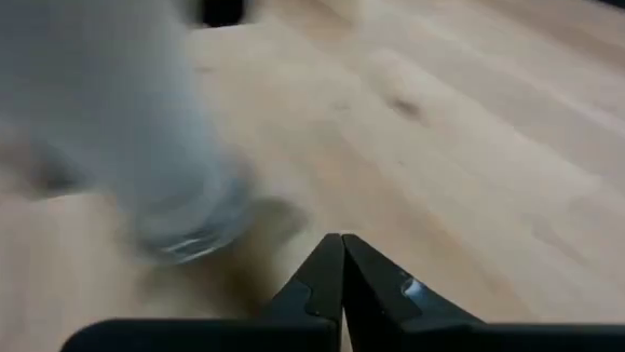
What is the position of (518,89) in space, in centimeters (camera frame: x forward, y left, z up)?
(24.7, -14.4, 6.0)

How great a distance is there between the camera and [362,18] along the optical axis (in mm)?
333

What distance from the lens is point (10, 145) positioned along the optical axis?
260 millimetres

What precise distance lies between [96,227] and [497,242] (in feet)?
0.719

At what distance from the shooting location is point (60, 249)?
194 millimetres

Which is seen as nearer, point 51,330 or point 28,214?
point 51,330

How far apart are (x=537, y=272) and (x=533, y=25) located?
0.234 m

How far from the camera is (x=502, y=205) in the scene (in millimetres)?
186

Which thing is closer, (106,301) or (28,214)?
(106,301)

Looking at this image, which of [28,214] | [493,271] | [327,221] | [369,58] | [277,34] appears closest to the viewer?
[493,271]

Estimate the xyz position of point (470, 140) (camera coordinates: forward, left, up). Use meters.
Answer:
(0.219, -0.097, 0.022)

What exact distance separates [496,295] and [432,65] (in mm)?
182

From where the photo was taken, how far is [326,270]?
0.254 ft

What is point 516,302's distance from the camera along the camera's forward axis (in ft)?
0.500

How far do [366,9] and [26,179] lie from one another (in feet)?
1.036

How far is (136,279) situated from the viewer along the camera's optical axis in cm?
17.8

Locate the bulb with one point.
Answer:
(102,107)

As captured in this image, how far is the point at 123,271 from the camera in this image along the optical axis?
0.595 ft
